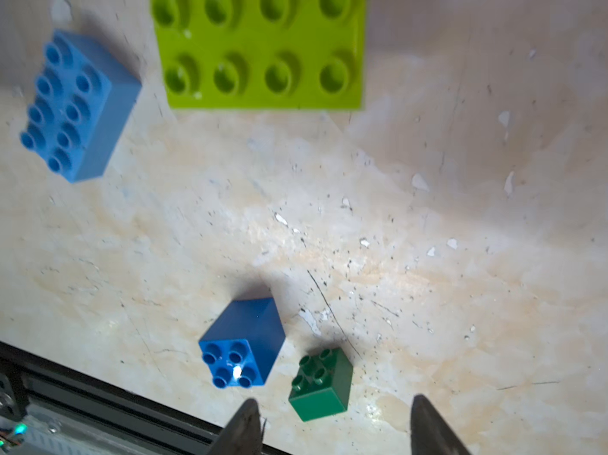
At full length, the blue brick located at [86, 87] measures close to 65 mm.
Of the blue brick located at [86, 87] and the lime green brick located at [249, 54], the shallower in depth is the lime green brick.
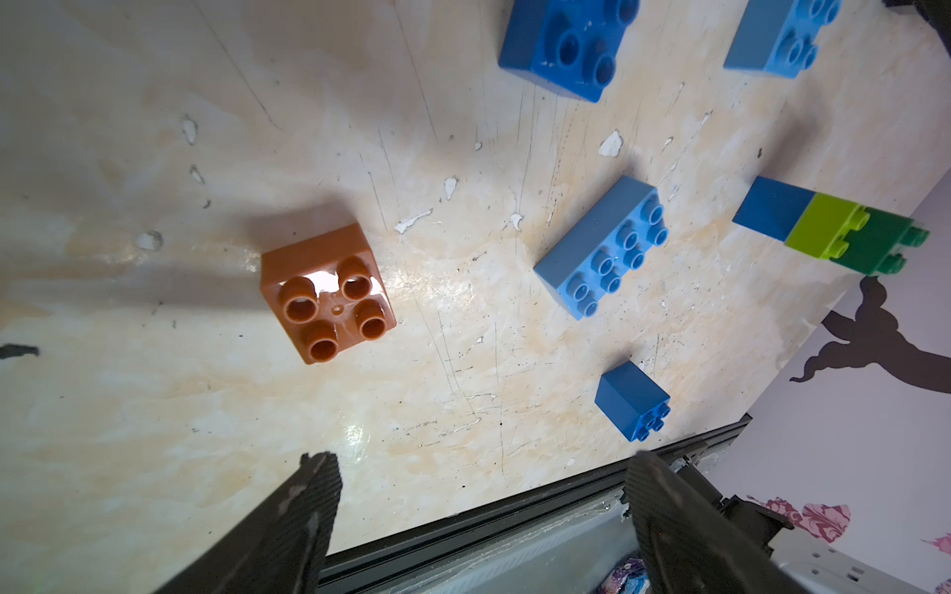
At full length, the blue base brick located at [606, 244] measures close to 64 mm.
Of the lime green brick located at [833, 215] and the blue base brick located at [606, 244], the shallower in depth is the blue base brick.
